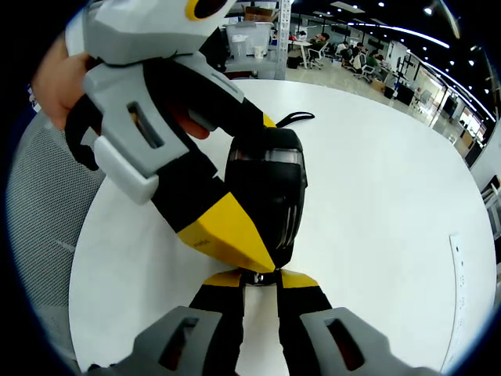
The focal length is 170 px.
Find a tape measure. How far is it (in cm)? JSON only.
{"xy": [267, 188], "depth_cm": 8.3}
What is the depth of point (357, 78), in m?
3.034
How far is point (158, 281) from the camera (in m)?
0.116
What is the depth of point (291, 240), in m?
0.097
